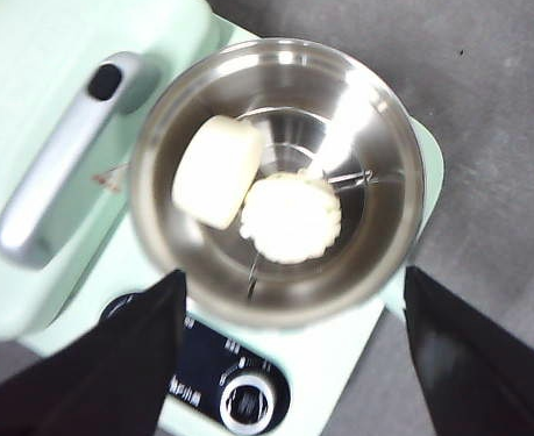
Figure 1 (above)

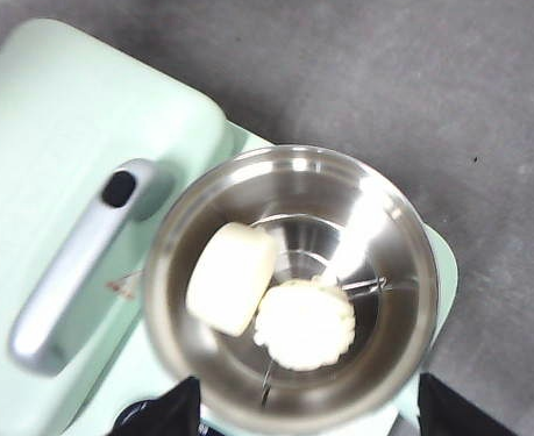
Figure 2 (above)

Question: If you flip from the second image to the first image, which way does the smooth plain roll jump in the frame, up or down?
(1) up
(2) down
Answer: (1) up

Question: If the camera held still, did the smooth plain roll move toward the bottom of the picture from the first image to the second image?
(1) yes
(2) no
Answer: (1) yes

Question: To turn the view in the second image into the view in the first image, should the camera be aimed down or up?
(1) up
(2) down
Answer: (2) down

